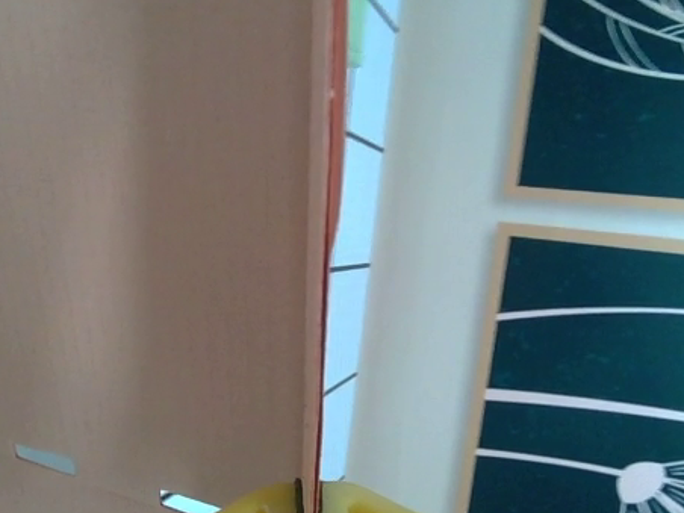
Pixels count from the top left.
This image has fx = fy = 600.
Query: how far is point x=415, y=224 from point x=439, y=371 in real life
(Unit: cm)
Result: 13.8 cm
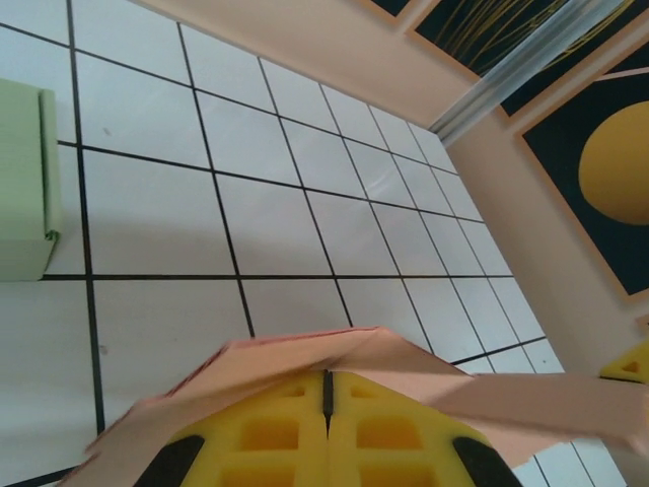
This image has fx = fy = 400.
Query: how far is point x=323, y=211 from point x=70, y=440 in real life
(Unit: cm)
Result: 28.2 cm
